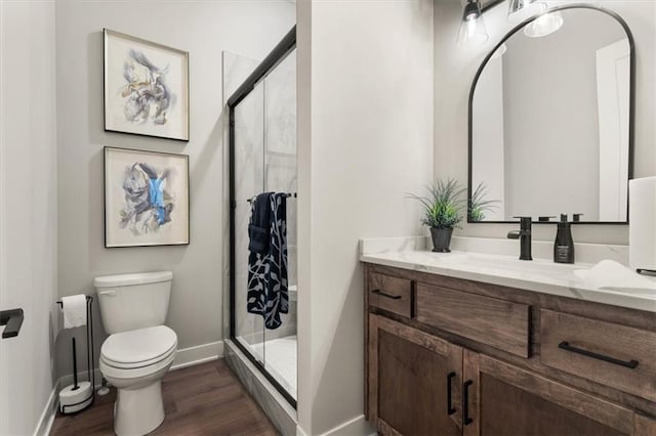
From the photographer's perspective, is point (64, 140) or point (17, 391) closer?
point (17, 391)

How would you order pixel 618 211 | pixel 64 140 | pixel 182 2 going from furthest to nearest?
pixel 182 2, pixel 64 140, pixel 618 211

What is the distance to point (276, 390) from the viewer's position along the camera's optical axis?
5.66ft

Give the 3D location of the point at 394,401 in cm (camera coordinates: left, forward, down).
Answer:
(-29, 134, 81)

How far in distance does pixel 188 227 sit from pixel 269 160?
0.86 meters

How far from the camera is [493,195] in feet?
5.09

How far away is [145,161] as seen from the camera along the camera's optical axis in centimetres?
218

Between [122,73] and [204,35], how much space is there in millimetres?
699

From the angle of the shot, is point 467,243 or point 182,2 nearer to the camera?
point 467,243

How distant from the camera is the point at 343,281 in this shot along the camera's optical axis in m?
1.44

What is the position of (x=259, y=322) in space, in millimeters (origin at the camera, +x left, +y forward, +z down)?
(475, 2123, 732)

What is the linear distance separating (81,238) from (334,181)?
1788 mm

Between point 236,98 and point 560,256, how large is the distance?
229 centimetres

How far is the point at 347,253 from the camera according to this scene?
1455mm

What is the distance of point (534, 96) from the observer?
141cm

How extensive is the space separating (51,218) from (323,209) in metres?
1.64

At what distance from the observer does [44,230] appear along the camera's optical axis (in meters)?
1.61

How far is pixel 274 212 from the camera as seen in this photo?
1.79 meters

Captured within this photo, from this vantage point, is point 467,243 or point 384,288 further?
point 467,243

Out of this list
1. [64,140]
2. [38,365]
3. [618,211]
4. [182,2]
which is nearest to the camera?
[618,211]

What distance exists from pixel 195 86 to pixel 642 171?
8.79 ft

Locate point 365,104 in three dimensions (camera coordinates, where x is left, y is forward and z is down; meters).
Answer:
(-0.19, 1.51, -0.56)

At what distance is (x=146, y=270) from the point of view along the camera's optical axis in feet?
7.20
